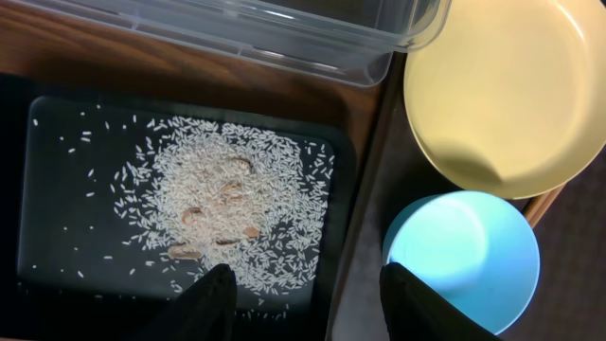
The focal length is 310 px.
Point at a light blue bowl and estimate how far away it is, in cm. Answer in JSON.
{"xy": [459, 238], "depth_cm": 27.2}
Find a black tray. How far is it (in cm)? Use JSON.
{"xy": [55, 314], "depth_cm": 25.3}
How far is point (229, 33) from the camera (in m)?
0.233
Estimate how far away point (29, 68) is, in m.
0.241
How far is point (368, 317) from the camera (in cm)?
27.7
